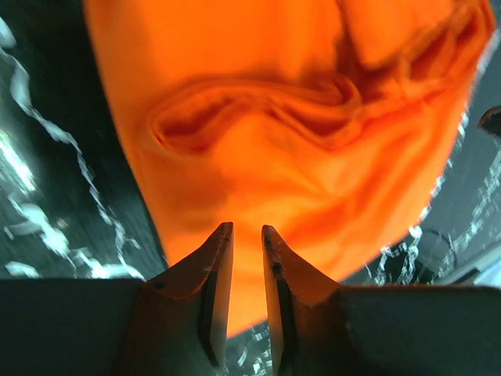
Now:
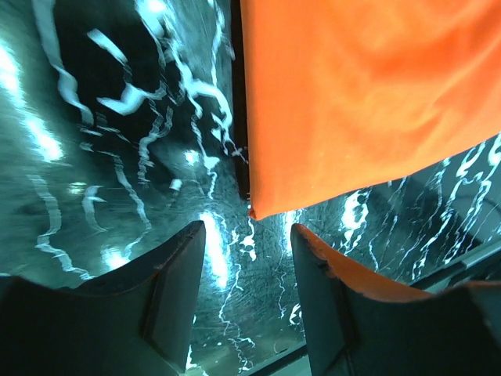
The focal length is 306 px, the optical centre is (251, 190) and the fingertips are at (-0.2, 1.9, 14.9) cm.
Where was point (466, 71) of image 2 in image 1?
[358, 221]
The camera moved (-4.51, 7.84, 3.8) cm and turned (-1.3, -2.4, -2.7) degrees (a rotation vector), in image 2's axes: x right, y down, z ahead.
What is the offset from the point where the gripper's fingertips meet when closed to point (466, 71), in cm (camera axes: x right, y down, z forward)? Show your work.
In image 1: (358, 221)
Lens distortion: small
Corrected for the turn = (358, 221) rotated by (1.3, 2.4, 2.7) degrees = (371, 220)
Disparity in y = 220 - 71 = 149 px
Pixels from centre = 220 - 190 = 30 px
Depth = (focal length × move down - pixels from centre × move ahead) / disparity = (306 × 7.84 - 30 × 3.8) / 149 = (2399.04 - 114) / 149 = 2285.04 / 149 = 15.3 cm
Right of the camera = (x - centre x) × depth / focal length = (466 - 251) × 15.3 / 306 = 10.8 cm
Down from the camera = (y - centre y) × depth / focal length = (71 - 190) × 15.3 / 306 = -6.0 cm
Offset = (right, down, depth) - fingertips = (10.8, -6.0, 15.3) - (-0.2, 1.9, 14.9) = (11.0, -7.9, 0.4) cm
Is that point where the fingertips would close? no
